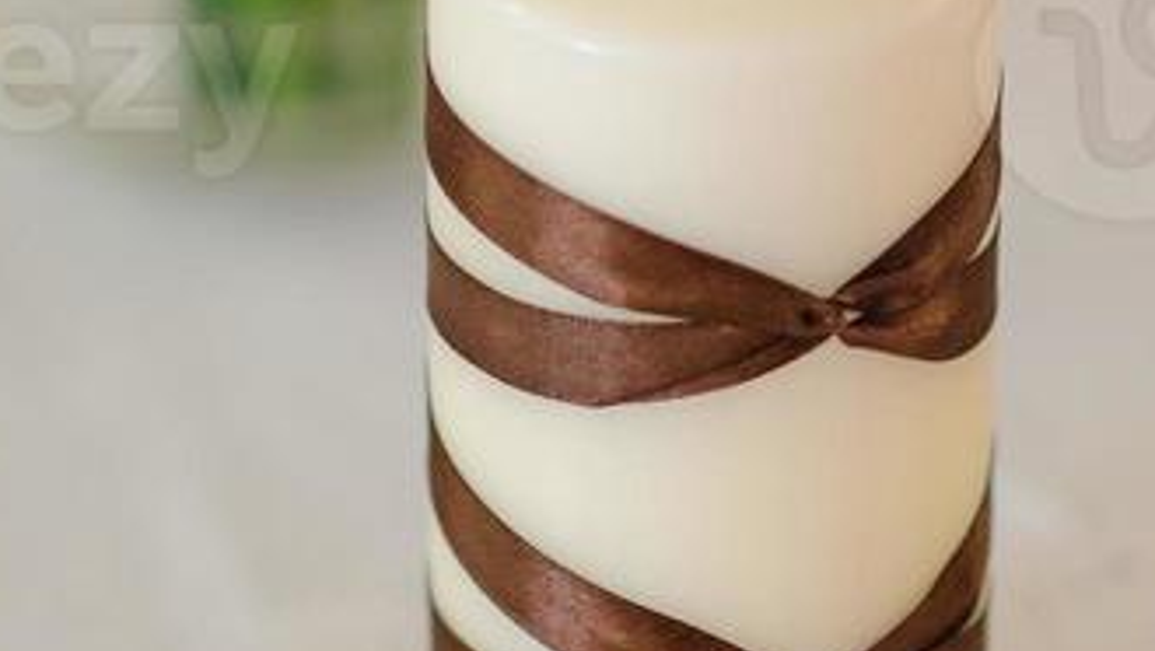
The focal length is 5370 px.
### what is distance of the medium ivory candle at (743, 495) to the camera
(in centimetres) Digits only.
66.0

### Range to the brown satin ribbon at (687, 285)? (in centimetres) Digits only.
64.7

### How far off is the brown satin ribbon at (687, 285) from the medium ivory candle at (743, 495)? (in centimetres) Digits only.
3.0

